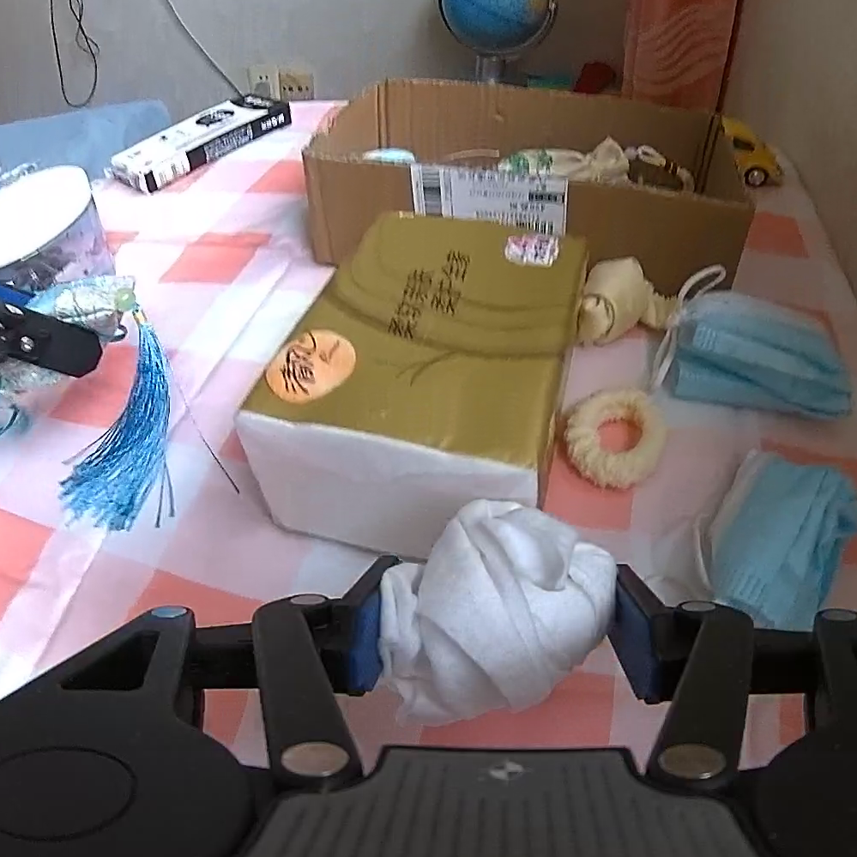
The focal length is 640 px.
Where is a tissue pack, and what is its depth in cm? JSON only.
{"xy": [406, 401], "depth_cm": 19.2}
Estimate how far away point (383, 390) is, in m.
0.194
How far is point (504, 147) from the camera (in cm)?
41.1
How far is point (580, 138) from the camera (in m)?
0.399
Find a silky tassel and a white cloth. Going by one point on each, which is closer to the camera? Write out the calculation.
Silky tassel: pixel (110, 483), depth ≈ 23.1 cm
White cloth: pixel (510, 603), depth ≈ 11.7 cm
Compare the depths: 11.7 < 23.1
Closer to the camera: white cloth
